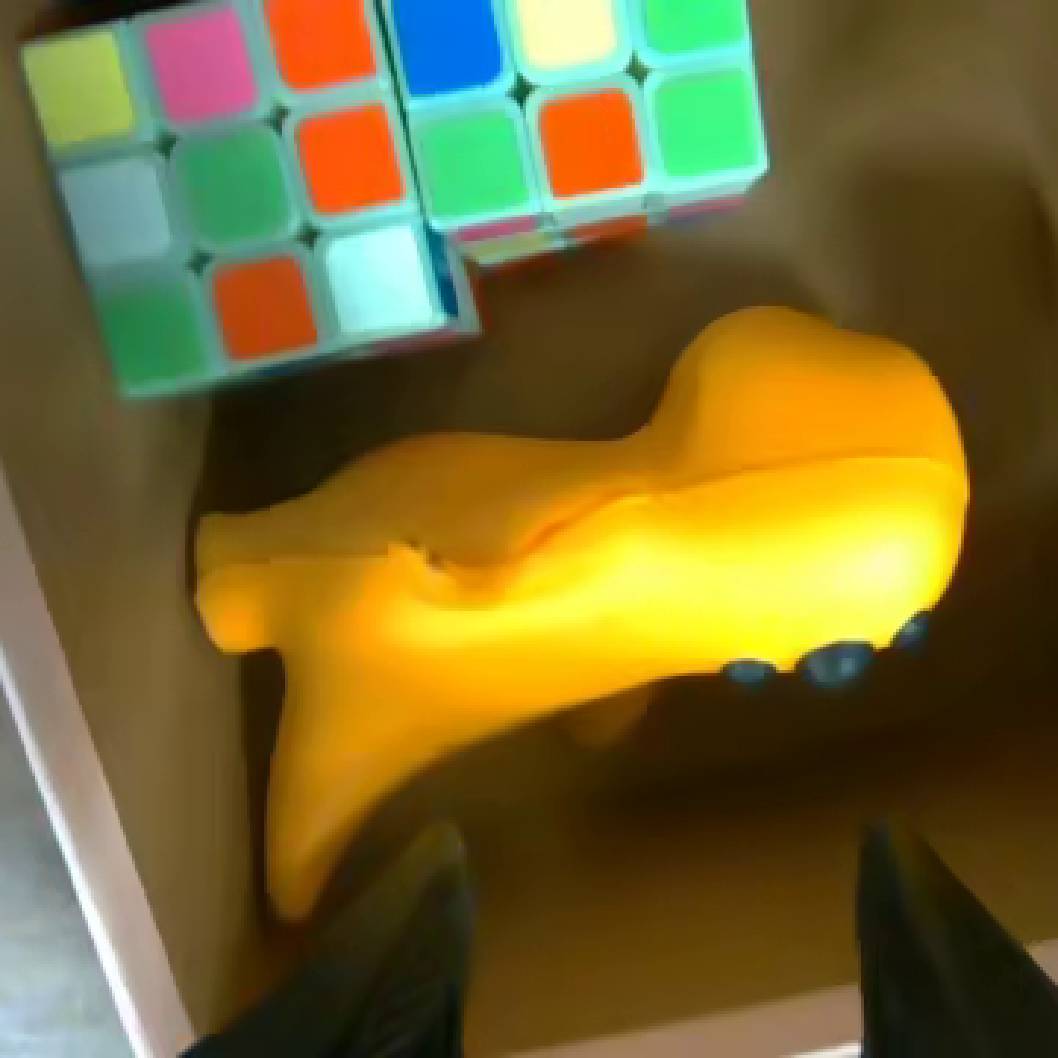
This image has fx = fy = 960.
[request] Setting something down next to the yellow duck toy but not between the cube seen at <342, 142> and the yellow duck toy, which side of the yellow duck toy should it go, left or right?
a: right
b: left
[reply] a
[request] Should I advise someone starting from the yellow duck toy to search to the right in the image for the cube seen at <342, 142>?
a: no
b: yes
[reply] a
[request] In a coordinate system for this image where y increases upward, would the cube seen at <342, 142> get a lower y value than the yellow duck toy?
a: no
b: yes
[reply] a
